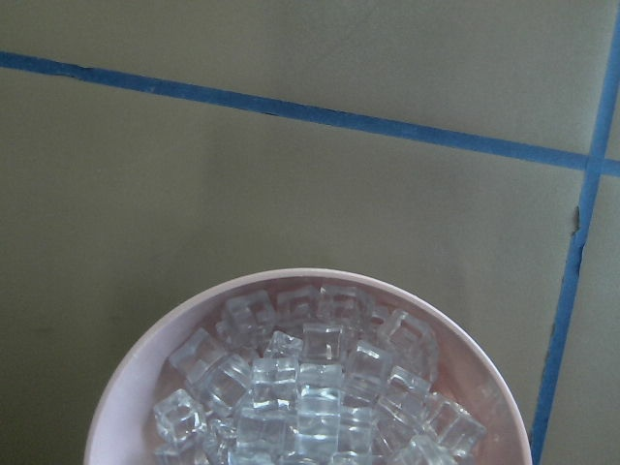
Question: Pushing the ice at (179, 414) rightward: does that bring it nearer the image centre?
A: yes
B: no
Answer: A

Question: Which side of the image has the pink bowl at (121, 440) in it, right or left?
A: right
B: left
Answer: B

